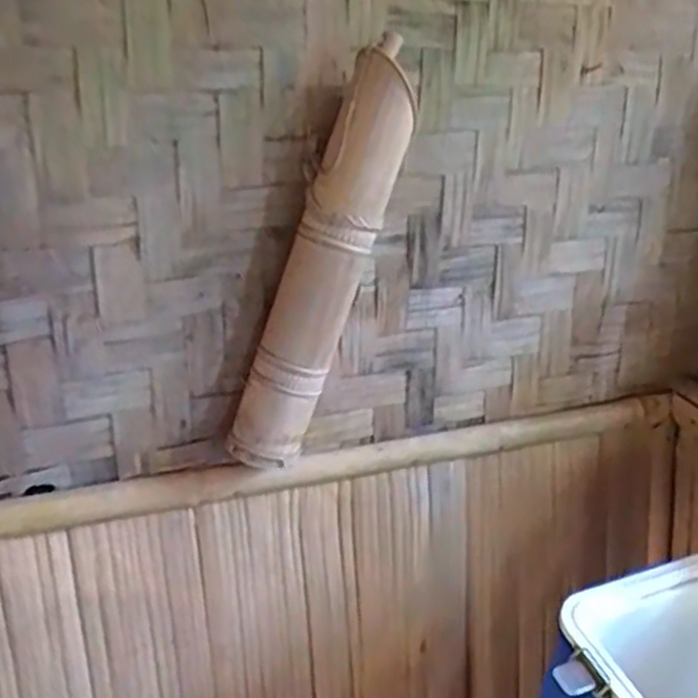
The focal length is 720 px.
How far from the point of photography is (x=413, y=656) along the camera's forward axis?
945mm

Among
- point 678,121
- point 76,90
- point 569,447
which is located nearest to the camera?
point 76,90

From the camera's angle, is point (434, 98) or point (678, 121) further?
point (678, 121)

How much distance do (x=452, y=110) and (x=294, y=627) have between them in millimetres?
634

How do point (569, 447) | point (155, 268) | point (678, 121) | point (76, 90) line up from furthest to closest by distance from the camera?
point (569, 447) → point (678, 121) → point (155, 268) → point (76, 90)

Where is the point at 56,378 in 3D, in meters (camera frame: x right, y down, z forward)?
(-0.294, 0.030, 0.724)

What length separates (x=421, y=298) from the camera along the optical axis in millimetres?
843

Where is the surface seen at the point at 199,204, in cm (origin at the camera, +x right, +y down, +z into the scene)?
(-14.8, -14.3, 71.4)

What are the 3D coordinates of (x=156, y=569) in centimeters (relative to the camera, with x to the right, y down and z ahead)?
(-21.7, 24.8, 81.1)

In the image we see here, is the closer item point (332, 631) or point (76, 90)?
point (76, 90)

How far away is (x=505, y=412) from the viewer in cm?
92.7

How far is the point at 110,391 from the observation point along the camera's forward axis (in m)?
0.747

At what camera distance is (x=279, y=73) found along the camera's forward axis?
27.47 inches

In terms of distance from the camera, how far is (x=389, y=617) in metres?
0.919

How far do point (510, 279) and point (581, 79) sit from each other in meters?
0.237

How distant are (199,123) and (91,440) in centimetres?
34.6

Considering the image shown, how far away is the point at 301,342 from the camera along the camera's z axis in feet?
2.359

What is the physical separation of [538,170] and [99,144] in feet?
1.583

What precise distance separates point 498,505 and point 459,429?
11.8 centimetres

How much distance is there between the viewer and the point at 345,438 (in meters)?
0.859

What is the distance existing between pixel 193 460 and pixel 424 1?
53.9 centimetres

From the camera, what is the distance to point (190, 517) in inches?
31.56
